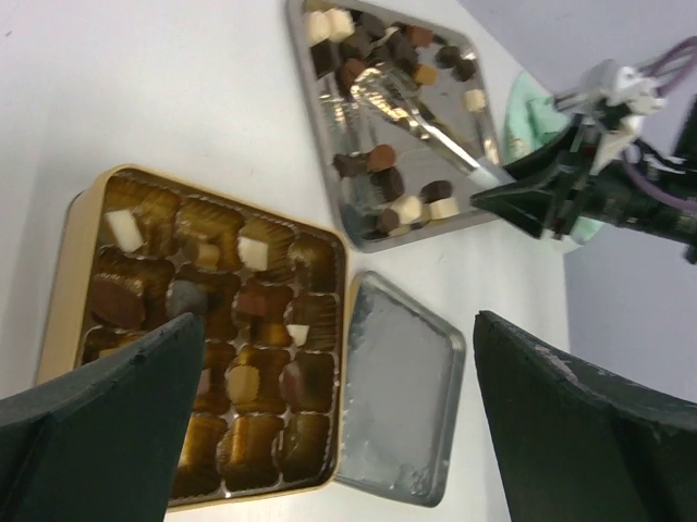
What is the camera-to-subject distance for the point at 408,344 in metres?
0.479

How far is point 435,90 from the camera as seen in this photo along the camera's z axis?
1.926 feet

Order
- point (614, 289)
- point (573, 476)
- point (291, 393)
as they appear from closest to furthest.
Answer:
point (573, 476)
point (291, 393)
point (614, 289)

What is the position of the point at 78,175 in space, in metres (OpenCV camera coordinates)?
(-0.164, -0.052, 0.282)

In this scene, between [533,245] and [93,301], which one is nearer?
[93,301]

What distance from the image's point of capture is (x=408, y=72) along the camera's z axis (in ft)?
1.756

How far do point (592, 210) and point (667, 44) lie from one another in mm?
584

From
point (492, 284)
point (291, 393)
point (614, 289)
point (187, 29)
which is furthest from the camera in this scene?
point (614, 289)

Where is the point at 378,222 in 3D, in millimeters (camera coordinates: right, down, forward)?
(29, -38, 464)

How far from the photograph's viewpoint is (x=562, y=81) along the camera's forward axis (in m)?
0.892

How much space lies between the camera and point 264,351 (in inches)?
12.66

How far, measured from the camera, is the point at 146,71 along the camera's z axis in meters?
0.322

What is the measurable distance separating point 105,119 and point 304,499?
0.311 meters

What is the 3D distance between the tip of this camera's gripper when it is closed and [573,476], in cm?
8.1

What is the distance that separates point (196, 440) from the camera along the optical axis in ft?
0.916

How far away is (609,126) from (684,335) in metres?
0.545

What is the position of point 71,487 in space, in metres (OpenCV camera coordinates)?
(-0.045, 0.037, 0.075)

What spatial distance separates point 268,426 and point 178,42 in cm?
28.2

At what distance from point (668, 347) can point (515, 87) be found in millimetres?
487

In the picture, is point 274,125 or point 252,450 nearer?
point 252,450

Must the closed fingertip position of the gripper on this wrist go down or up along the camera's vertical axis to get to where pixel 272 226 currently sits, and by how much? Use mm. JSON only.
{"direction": "up", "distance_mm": 43}

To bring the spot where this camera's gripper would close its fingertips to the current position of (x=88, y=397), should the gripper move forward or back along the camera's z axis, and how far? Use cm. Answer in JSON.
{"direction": "back", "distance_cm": 6.7}

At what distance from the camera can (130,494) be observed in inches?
3.75

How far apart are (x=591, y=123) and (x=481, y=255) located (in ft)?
0.807

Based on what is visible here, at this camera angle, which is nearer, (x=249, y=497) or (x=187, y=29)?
(x=249, y=497)

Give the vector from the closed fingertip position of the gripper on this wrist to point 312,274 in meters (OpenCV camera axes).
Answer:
(-0.023, -0.009, 0.200)

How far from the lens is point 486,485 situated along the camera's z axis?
0.546m
